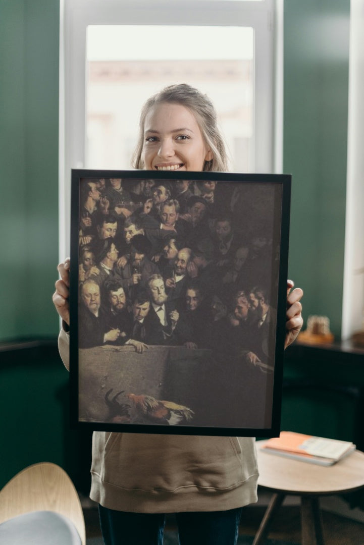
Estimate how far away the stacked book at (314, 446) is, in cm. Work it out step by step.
Edges: (264, 441), (347, 455)
True span ≈ 30.0 cm
Apparent span = √((347 - 264)² + (455 - 441)²) = 84 px
Focal length ≈ 530 px
Depth = focal length × true span / apparent span = 530 × 30.0 / 84 = 189.3 cm
